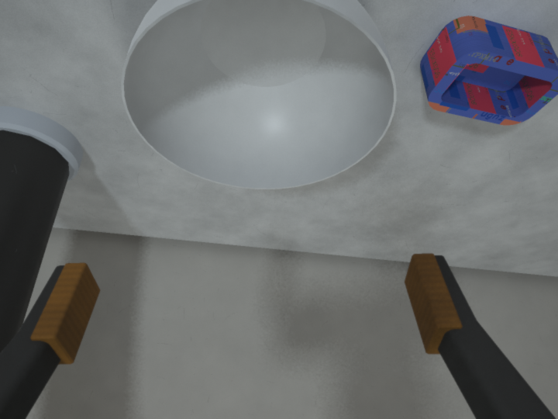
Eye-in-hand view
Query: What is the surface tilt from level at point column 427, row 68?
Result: 90 deg
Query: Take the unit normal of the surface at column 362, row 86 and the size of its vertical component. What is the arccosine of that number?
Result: 60 deg
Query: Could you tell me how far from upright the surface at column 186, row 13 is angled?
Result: 48 deg
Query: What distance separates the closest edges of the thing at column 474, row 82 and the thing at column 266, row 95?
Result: 4 centimetres
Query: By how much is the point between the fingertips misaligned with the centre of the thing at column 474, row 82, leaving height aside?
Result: 16 centimetres
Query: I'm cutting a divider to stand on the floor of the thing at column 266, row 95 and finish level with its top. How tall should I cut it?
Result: 7 centimetres
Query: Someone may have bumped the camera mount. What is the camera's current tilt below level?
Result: 30 deg
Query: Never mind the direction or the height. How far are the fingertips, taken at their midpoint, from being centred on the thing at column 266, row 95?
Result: 5 centimetres
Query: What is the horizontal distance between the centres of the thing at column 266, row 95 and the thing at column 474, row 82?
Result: 16 centimetres
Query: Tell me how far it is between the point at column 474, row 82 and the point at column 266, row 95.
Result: 15 centimetres
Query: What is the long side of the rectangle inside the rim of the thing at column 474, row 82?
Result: 7 centimetres
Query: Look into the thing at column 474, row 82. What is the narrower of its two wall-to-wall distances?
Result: 3 centimetres
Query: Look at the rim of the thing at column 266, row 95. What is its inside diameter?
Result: 15 centimetres
